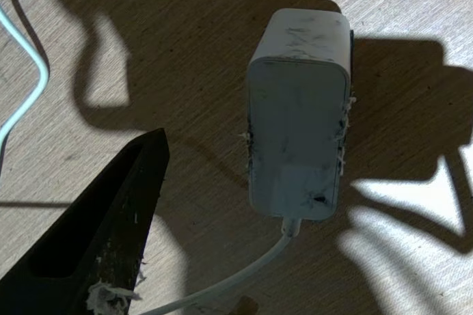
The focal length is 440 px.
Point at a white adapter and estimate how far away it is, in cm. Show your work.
Pixel: (298, 77)
Opposite edges: (248, 112), (347, 116)
Size in pixels = sqrt((347 - 248)**2 + (116 - 112)**2) = 99 px
Real size ~ 2.6 cm
Depth = focal length * real size / size in pixels = 440 * 2.6 / 99 = 11.6 cm
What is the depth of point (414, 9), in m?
0.17
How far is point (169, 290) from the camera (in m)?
0.22
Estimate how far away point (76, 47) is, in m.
0.19
